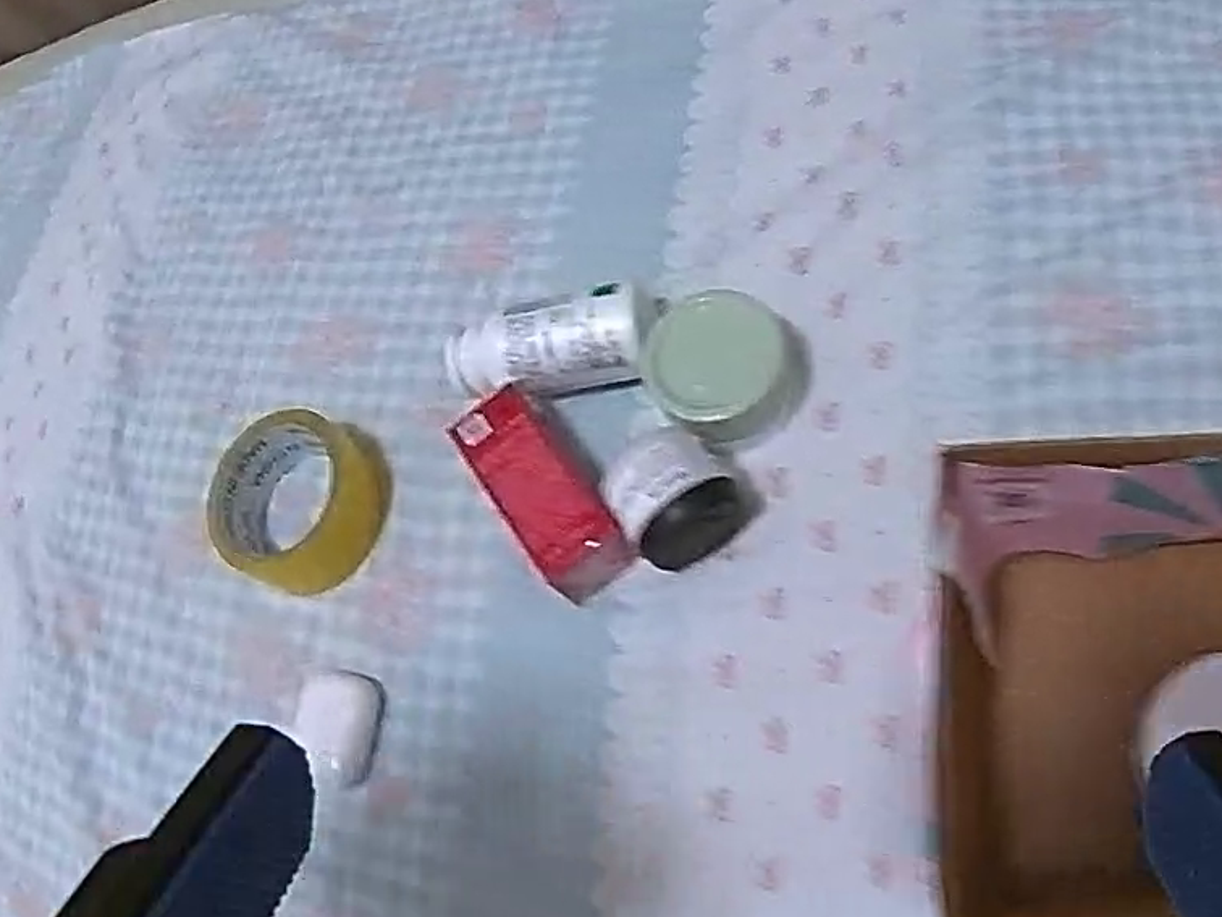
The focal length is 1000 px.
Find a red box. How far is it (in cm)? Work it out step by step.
Pixel: (543, 495)
Edges: (480, 401), (604, 583)
Size in pixels = √((604 - 480)² + (583 - 401)²) = 220 px
Real size ≈ 10.9 cm
Depth = focal length × real size / size in pixels = 1000 × 10.9 / 220 = 49.5 cm
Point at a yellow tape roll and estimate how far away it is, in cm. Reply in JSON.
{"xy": [283, 443], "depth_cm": 52.6}
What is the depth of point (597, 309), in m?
0.48
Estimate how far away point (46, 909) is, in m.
0.45
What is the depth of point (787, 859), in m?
0.40
